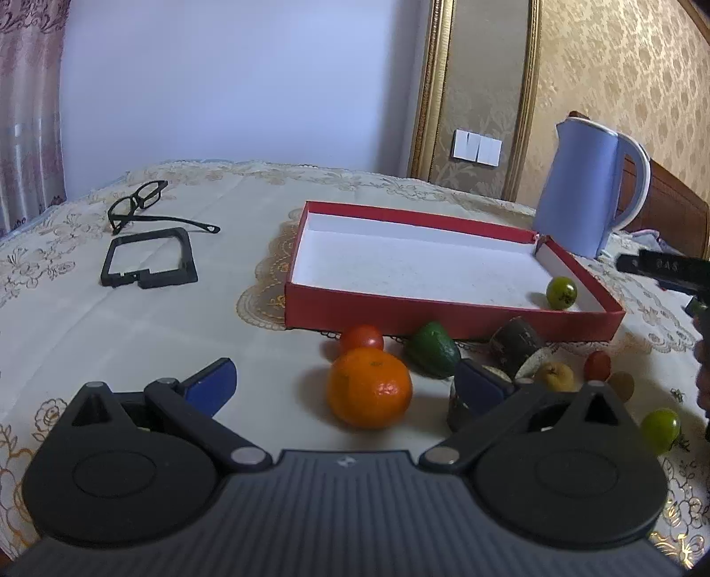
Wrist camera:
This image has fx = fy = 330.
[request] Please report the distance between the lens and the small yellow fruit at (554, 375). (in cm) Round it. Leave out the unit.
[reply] 17
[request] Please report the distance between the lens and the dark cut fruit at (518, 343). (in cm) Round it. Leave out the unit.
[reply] 19
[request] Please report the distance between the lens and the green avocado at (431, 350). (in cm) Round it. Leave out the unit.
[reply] 19
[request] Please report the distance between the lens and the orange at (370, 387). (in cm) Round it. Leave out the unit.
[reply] 15
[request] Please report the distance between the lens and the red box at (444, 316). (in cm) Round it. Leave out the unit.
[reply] 21
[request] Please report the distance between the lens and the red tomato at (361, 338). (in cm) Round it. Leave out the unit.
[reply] 19
